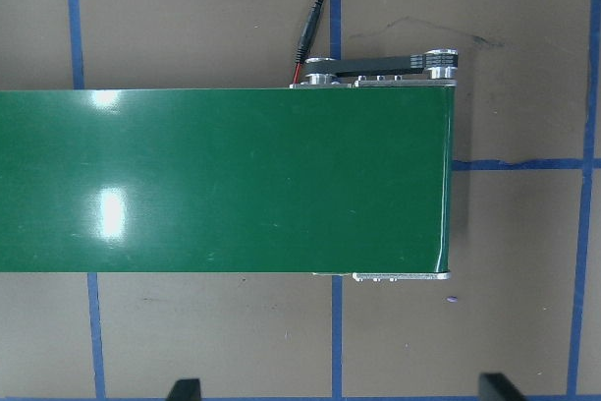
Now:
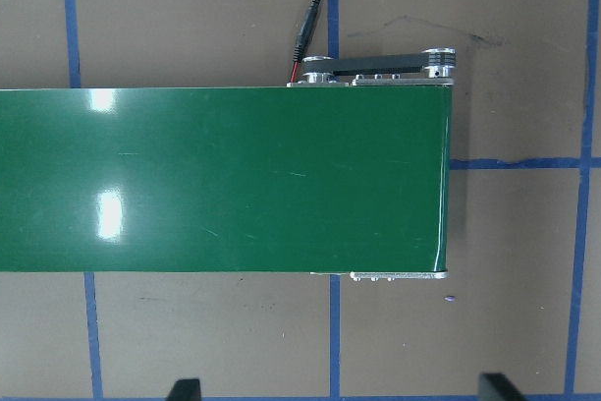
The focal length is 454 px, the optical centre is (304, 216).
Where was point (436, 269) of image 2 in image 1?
[438, 270]
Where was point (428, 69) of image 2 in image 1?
[431, 70]
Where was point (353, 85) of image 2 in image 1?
[355, 86]
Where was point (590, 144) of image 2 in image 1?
[593, 145]
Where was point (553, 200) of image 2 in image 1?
[555, 201]
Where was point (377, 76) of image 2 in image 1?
[380, 77]
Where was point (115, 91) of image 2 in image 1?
[116, 93]
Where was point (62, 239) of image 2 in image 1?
[65, 239]
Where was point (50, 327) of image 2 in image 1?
[53, 328]
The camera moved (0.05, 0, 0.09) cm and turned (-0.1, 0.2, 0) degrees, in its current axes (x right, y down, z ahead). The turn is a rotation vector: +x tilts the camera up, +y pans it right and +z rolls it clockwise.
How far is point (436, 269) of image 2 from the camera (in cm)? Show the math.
Match in image 1: (438, 270)
Lens distortion: small
Corrected for the turn = (438, 270) rotated by (0.1, -0.2, 0) degrees = (436, 269)
Parallax in x = 436 − 436 = 0 px, too small to triangulate
Depth by eye ≈ 37.5 cm
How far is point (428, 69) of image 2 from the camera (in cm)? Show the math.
Match in image 1: (431, 70)
Lens distortion: small
Corrected for the turn = (431, 70) rotated by (0.1, -0.2, 0) degrees = (429, 69)
Parallax in x = 429 − 428 = 1 px, too small to triangulate
Depth by eye ≈ 35.6 cm
